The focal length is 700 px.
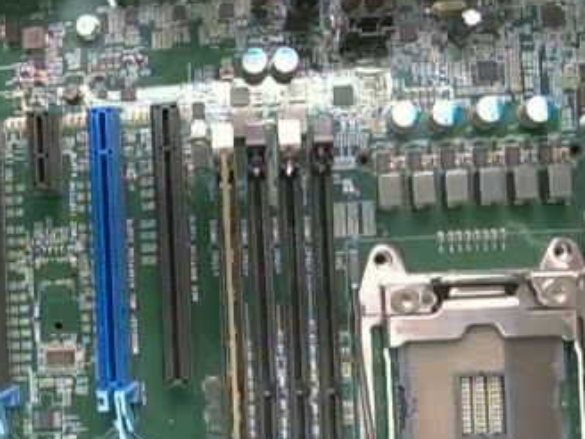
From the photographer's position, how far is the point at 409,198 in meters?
0.236

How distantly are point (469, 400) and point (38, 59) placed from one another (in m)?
0.181

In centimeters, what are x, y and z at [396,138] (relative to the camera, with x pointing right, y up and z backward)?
(3.3, 2.6, -23.8)

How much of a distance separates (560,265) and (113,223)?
14.4 cm

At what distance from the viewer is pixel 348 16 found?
0.746 feet

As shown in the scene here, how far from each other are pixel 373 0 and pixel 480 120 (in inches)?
2.01

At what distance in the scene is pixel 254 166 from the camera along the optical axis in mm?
225

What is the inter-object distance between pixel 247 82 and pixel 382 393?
0.362 ft

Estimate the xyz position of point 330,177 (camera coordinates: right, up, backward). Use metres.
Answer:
(0.012, 0.013, -0.232)

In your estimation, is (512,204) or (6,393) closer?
(6,393)

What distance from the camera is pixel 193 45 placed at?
0.236 metres

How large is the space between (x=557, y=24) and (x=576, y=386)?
116 mm

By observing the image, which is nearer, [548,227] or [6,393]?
[6,393]

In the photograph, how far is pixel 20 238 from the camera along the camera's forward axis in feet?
0.746

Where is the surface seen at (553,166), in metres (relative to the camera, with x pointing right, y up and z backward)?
(0.081, 0.016, -0.235)

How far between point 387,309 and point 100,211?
97 millimetres

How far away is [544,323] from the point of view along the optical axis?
0.231 meters

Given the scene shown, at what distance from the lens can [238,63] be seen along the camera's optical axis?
0.237 m

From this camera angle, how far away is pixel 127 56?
0.769ft

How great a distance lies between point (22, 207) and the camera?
0.228 m
